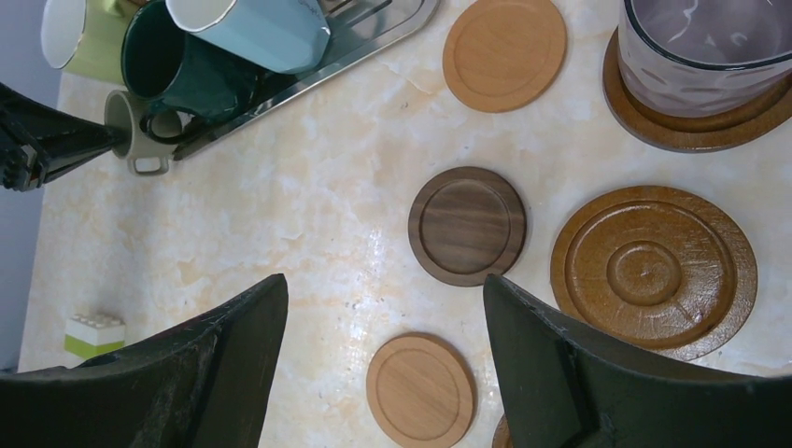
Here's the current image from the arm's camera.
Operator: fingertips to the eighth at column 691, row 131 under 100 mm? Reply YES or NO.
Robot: NO
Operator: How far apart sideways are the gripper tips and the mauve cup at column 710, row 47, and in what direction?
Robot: 19.2 cm to the right
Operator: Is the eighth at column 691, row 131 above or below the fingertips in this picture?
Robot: above
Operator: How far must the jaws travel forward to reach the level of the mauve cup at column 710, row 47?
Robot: 15.4 cm
